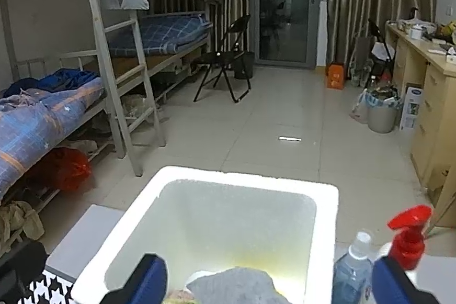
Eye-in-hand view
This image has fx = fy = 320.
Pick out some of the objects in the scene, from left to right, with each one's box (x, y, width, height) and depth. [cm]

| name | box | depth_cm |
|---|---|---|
| red plastic bag | [29, 147, 63, 44] | 153.8 |
| blue plaid quilt | [109, 12, 102, 46] | 287.6 |
| black folding chair | [193, 14, 59, 89] | 285.9 |
| black folding chair | [366, 18, 29, 68] | 277.3 |
| gray trash bin | [367, 105, 31, 28] | 232.4 |
| white styrofoam box | [400, 87, 23, 44] | 224.6 |

